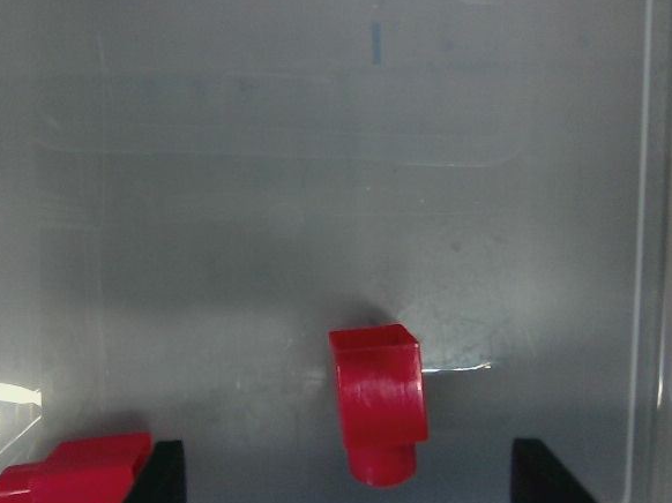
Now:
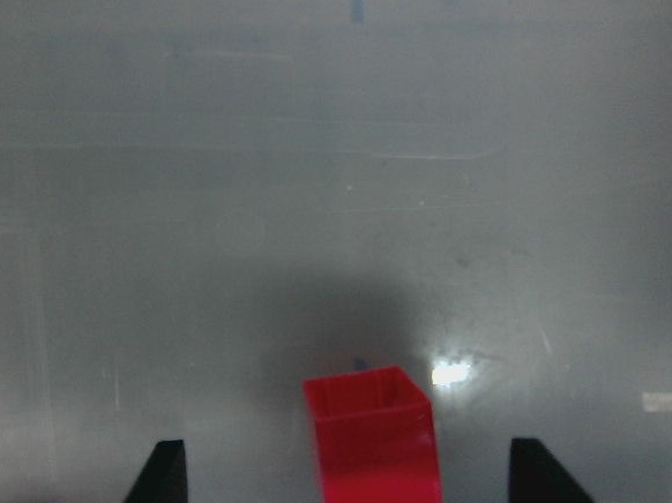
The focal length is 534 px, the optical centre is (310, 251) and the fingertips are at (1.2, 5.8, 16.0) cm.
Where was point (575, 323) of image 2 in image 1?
[545, 298]
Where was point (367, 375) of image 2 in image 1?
[377, 329]
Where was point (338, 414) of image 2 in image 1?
[353, 348]
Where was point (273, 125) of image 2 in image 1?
[309, 139]
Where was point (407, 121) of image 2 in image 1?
[414, 138]
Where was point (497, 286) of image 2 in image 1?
[481, 266]
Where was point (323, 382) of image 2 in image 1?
[343, 333]
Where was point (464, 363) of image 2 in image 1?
[453, 325]
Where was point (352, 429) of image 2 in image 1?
[360, 358]
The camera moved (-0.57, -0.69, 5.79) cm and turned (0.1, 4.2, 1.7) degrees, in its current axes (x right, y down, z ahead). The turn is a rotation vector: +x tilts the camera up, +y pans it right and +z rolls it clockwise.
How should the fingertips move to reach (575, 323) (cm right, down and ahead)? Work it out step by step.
Match in image 1: (545, 298)
Lens distortion: small
Corrected for the turn = (545, 298) rotated by (-0.1, -4.2, -1.7) degrees = (501, 291)
Disparity in x = 501 - 575 = -74 px
Pixels from centre = 501 - 310 = 191 px
Depth = (focal length * move right - pixels from centre * move ahead) / disparity = (534 * (-0.57) - 191 * 5.79) / (-74) = (-304.38 - 1105.89) / (-74) = -1410.27 / (-74) = 19.1 cm
Right of the camera = (x - centre x) * depth / focal length = (575 - 310) * 19.1 / 534 = 9.5 cm
Down from the camera = (y - centre y) * depth / focal length = (323 - 251) * 19.1 / 534 = 2.6 cm
Offset = (right, down, depth) - fingertips = (9.5, 2.6, 19.1) - (1.2, 5.8, 16.0) = (8.3, -3.2, 3.1) cm
Is that point where the fingertips would close? no
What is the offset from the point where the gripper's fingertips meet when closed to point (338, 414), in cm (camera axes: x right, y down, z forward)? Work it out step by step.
Match in image 1: (353, 348)
Lens distortion: small
Corrected for the turn = (353, 348) rotated by (-0.1, -4.2, -1.7) degrees = (317, 348)
Disparity in y = 348 - 414 = -66 px
Pixels from centre = 348 - 251 = 97 px
Depth = (focal length * move down - pixels from centre * move ahead) / disparity = (534 * (-0.69) - 97 * 5.79) / (-66) = (-368.46 - 561.63) / (-66) = -930.09 / (-66) = 14.1 cm
Right of the camera = (x - centre x) * depth / focal length = (338 - 310) * 14.1 / 534 = 0.7 cm
Down from the camera = (y - centre y) * depth / focal length = (414 - 251) * 14.1 / 534 = 4.3 cm
Offset = (right, down, depth) - fingertips = (0.7, 4.3, 14.1) - (1.2, 5.8, 16.0) = (-0.5, -1.5, -1.9) cm
Is that point where the fingertips would close? maybe
